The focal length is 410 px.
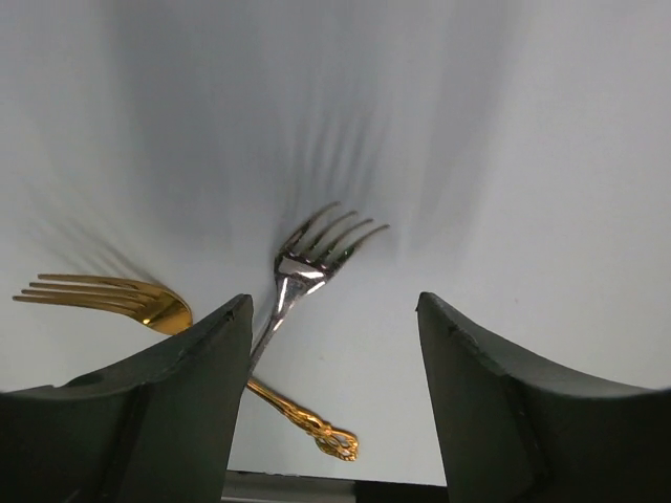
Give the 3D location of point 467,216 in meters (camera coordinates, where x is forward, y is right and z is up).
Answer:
(0.152, 0.048, 0.014)

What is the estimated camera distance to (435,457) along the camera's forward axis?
25.6cm

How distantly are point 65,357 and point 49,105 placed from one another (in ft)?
0.433

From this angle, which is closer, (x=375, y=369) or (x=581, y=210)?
(x=581, y=210)

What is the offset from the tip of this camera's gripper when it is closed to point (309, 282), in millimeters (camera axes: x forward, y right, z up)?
(21, -10, 6)

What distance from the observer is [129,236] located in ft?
0.519

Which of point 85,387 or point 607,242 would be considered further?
point 607,242

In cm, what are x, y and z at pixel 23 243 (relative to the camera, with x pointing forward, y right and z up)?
(16.1, -12.5, 0.4)

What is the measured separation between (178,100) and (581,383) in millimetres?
130

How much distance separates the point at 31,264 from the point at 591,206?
0.726 ft

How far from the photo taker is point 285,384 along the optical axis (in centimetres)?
21.2

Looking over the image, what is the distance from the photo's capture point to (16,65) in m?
0.122

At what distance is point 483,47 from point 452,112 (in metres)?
0.020

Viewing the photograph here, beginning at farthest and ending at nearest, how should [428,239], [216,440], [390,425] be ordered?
[390,425] → [428,239] → [216,440]

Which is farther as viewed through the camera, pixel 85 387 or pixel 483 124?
pixel 483 124

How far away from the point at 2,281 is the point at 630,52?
0.245 meters

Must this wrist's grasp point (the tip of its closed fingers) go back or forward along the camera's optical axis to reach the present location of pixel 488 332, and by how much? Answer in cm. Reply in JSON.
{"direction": "back", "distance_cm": 4.3}

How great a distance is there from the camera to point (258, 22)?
0.115 metres

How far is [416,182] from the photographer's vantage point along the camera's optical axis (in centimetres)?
14.4

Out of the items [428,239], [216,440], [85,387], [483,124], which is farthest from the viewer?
[428,239]

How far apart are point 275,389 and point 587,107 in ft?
0.606

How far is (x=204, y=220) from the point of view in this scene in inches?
6.05

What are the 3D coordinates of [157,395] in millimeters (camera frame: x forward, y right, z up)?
(74, -33, -26)

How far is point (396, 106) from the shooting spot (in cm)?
12.9

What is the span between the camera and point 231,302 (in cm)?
13.8

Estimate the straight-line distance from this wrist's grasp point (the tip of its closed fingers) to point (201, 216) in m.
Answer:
0.059

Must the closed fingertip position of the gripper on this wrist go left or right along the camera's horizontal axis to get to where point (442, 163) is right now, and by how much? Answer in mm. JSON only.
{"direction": "right", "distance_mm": 37}
